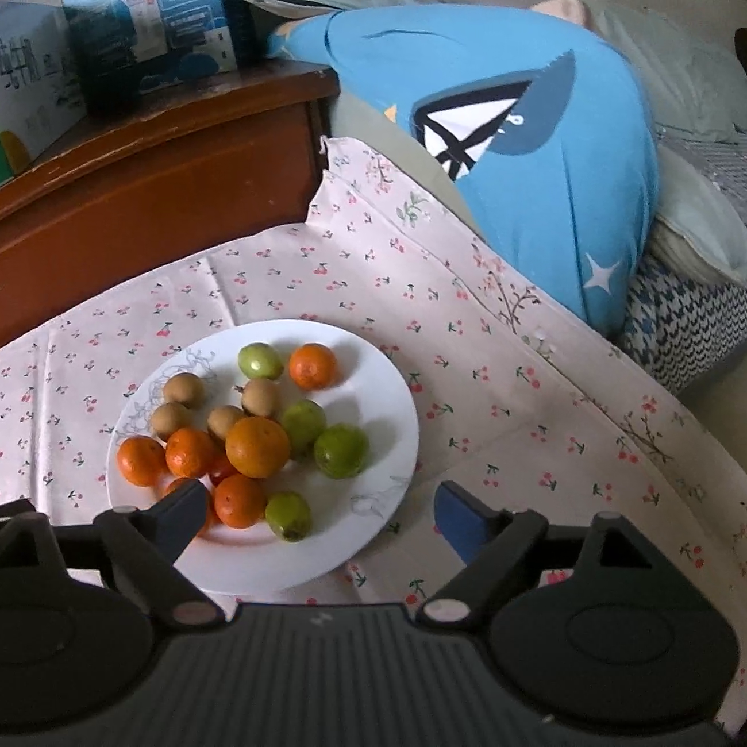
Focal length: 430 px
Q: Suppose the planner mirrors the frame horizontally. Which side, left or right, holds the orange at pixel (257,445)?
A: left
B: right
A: B: right
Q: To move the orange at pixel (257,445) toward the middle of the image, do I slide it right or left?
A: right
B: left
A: A: right
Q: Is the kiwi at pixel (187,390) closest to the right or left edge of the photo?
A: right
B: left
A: B: left
